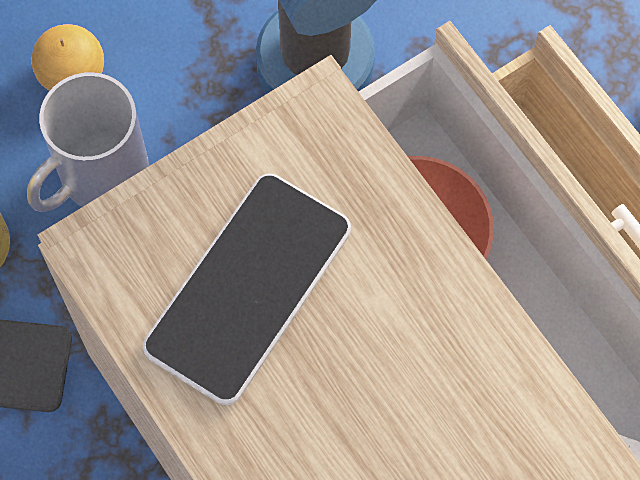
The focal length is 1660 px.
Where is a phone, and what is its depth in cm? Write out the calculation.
Pixel: (247, 289)
Edges: (184, 380), (309, 195)
Size in pixels = sqrt((309 - 184)^2 + (380 - 195)^2) = 223 px
Actual size: about 15.1 cm
Distance = focal length * actual size / size in pixels = 1660 * 15.1 / 223 = 112.4 cm
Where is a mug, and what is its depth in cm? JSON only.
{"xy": [88, 131], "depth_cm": 140.9}
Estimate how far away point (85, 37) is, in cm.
139.4
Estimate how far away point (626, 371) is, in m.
1.200
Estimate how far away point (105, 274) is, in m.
1.099
